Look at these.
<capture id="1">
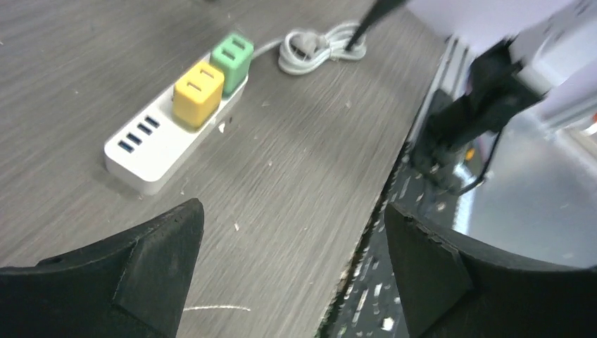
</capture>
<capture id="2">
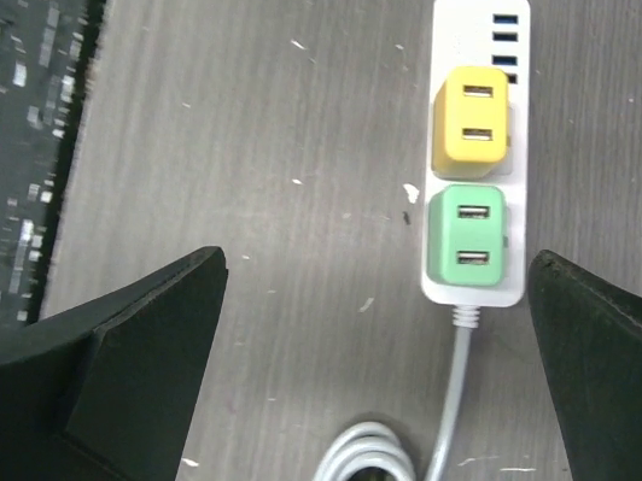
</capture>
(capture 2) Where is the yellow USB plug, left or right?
right
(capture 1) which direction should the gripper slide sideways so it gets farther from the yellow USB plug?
right
